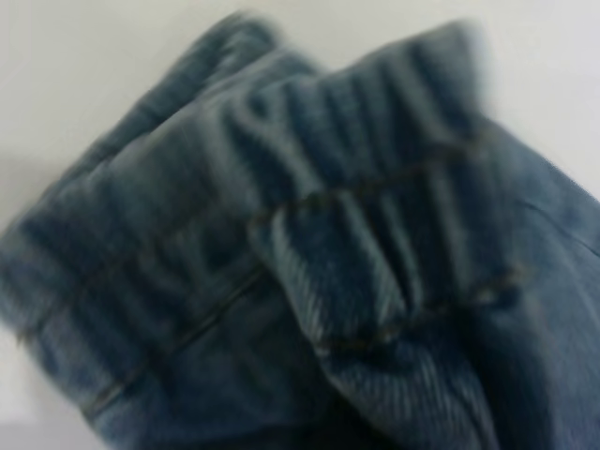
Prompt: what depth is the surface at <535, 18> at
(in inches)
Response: 10.1

